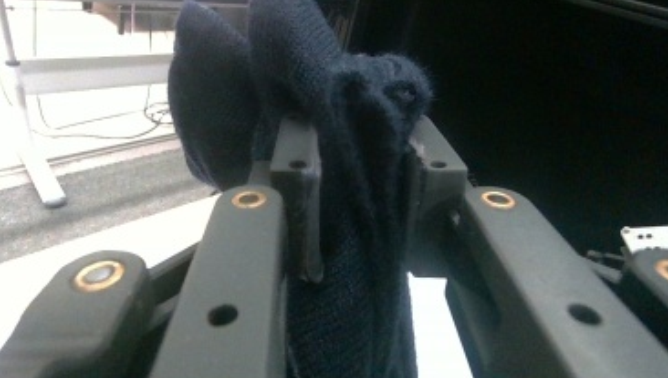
shallower of point column 28, row 231 and point column 574, row 44: point column 574, row 44
shallower of point column 515, row 28 and point column 418, row 46: point column 515, row 28
shallower of point column 499, row 130 and point column 459, row 181: point column 459, row 181
direct distance point column 28, row 231–point column 387, row 150: 156.8 cm
measured depth of point column 387, row 150: 9.3 cm
3D dist point column 515, row 28 to point column 574, row 44: 17.1 cm
